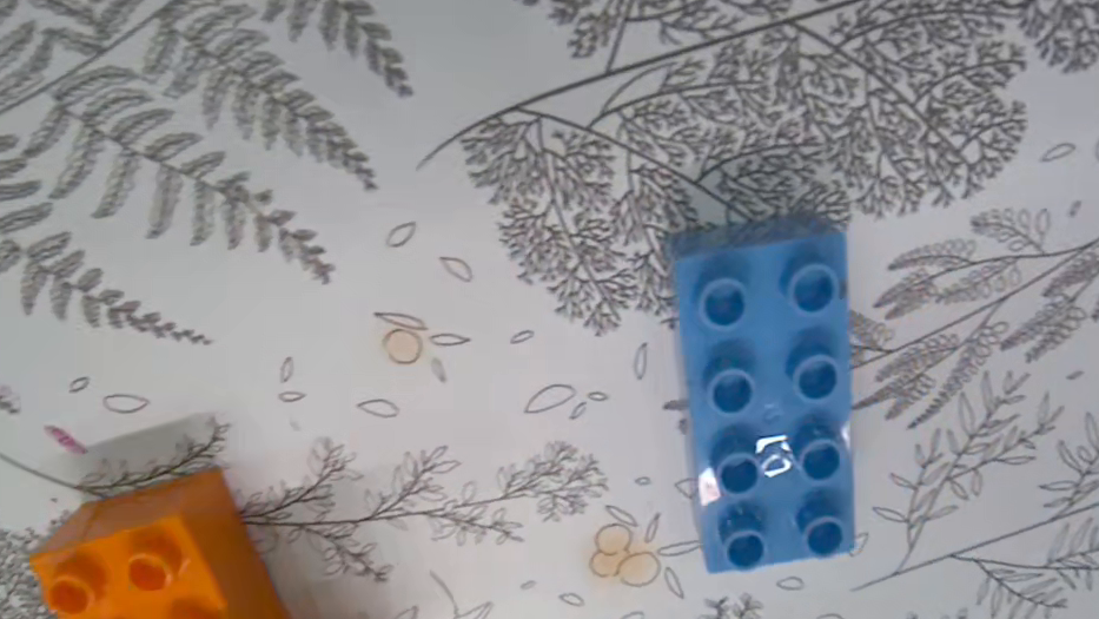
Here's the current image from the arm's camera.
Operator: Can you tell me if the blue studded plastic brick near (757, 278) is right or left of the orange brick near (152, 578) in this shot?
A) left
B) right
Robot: B
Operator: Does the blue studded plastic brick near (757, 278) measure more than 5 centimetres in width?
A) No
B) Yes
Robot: A
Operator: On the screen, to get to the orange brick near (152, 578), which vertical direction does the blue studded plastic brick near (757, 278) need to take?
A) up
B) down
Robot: B
